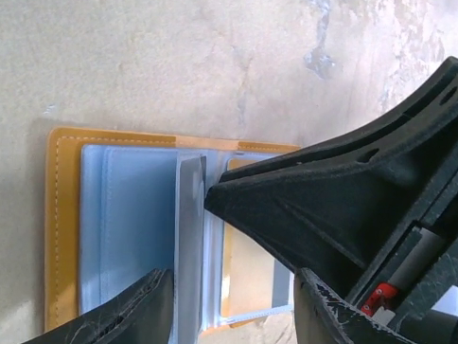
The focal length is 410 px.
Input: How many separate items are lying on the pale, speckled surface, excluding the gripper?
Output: One
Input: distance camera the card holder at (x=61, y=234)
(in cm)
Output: about 15.1cm
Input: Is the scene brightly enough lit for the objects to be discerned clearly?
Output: Yes, it is adequately lit
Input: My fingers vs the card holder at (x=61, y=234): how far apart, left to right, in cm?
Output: left by 6.4cm
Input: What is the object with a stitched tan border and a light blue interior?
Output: It is an open wallet or card holder.
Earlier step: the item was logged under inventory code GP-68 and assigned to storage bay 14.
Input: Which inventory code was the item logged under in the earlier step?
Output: GP-68
